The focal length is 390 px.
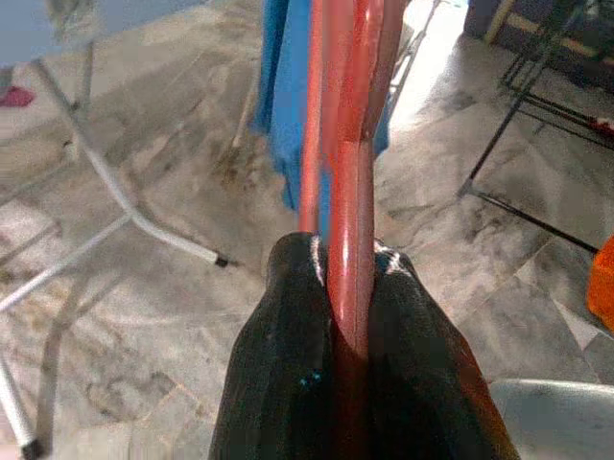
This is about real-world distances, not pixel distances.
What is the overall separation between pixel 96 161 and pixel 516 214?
124.9 centimetres

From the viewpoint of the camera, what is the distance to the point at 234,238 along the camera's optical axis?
103.3 cm

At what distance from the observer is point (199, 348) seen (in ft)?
2.78

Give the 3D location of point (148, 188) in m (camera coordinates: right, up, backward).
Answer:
(-0.452, 0.110, -1.077)

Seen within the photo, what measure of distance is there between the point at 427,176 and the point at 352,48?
4.418ft

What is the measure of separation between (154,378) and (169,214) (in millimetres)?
424

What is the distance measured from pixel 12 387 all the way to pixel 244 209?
2.054 feet

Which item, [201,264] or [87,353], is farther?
[201,264]

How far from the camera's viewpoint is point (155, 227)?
35.09 inches

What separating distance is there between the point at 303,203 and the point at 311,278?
0.05 metres

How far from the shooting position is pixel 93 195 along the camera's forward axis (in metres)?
1.02

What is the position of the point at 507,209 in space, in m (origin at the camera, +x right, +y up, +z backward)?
(0.660, 0.064, -1.329)

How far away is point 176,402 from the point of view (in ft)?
2.55

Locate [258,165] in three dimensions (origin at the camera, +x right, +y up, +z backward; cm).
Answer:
(-16.7, 19.5, -121.7)

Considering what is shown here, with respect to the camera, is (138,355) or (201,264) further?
(201,264)

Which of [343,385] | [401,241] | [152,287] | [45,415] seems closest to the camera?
[343,385]

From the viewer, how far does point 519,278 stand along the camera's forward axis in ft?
3.77

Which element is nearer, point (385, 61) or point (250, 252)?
point (385, 61)

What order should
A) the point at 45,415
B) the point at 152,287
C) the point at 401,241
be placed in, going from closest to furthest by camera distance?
the point at 45,415 < the point at 152,287 < the point at 401,241

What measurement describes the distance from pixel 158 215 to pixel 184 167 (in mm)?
193

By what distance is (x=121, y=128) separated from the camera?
120.2 cm

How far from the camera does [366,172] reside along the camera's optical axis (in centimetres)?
7.6

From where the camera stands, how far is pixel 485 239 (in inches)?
48.11
